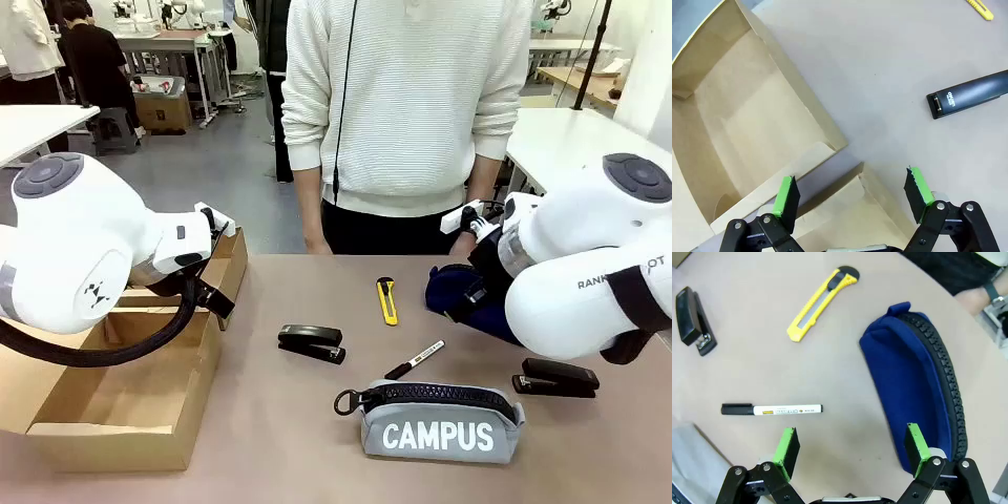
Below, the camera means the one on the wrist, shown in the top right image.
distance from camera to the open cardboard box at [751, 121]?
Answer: Depth: 251mm.
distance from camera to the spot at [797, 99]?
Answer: Depth: 244mm.
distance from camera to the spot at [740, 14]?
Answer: Depth: 214mm.
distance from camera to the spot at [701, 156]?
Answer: Depth: 218mm.
